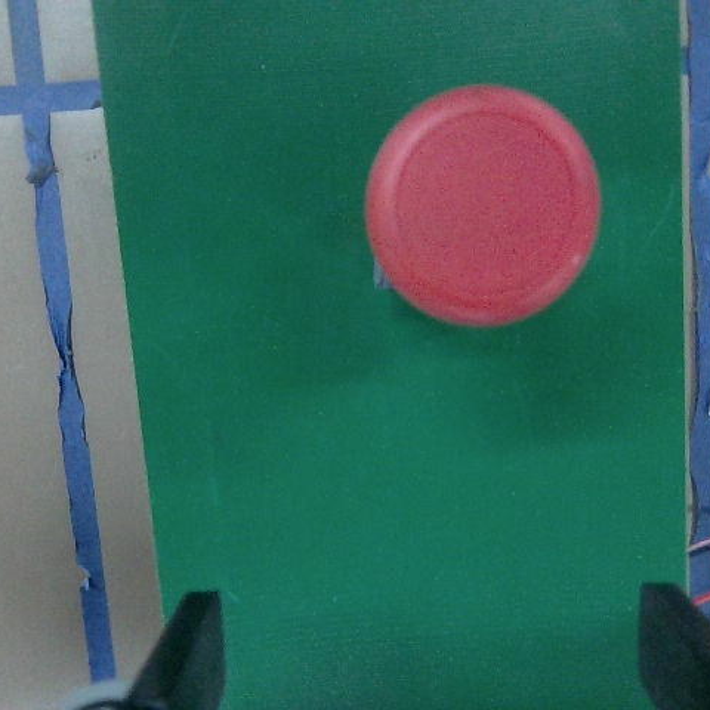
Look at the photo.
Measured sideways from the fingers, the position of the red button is 1.3 cm right.
